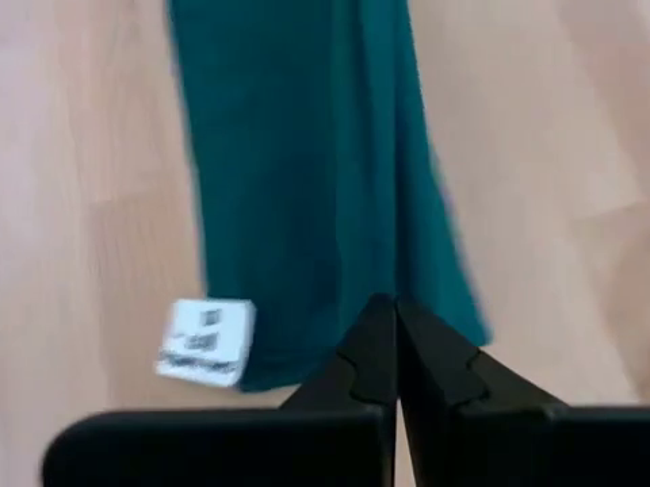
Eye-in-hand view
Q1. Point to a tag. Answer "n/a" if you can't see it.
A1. (x=206, y=342)

